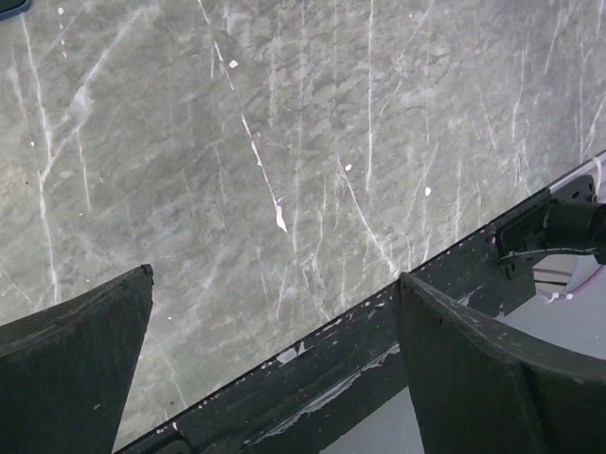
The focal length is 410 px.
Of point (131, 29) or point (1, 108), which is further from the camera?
point (131, 29)

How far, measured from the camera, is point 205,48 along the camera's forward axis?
32.8cm

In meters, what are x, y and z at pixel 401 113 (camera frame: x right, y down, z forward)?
(0.102, -0.118, 0.426)

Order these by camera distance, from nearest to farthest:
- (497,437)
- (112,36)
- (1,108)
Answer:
(497,437), (1,108), (112,36)

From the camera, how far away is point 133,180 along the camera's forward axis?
1.020 ft

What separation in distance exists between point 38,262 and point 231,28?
236 mm

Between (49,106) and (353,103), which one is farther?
(353,103)

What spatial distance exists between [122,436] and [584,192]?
630 mm

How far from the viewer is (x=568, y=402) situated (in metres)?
0.056

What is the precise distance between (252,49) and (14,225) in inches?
9.01

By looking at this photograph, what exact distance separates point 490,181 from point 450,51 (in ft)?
0.517

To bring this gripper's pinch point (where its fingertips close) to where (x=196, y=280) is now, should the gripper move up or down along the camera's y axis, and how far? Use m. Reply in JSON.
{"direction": "down", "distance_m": 0.027}

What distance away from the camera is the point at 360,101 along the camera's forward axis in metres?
0.401

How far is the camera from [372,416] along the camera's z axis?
1.442 ft

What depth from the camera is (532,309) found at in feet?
1.813

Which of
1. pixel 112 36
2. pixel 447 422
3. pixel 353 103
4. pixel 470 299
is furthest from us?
pixel 470 299

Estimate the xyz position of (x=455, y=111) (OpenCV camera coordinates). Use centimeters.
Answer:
(17.0, -12.9, 46.0)

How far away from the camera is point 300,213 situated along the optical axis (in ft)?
1.252

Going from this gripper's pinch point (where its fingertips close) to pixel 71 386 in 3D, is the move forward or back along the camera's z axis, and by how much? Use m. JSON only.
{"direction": "back", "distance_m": 0.057}

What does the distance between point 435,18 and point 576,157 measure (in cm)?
30.2

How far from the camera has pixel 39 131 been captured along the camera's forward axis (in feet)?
0.916

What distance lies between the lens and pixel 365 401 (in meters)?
0.431

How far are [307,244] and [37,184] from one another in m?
0.224

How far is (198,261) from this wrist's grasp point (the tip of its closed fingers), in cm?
20.7

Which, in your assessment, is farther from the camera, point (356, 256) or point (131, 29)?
point (356, 256)

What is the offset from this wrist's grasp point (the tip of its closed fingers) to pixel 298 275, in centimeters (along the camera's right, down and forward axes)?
(0.7, 2.8, 23.7)

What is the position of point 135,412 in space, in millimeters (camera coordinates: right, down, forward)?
(-138, 153, 328)
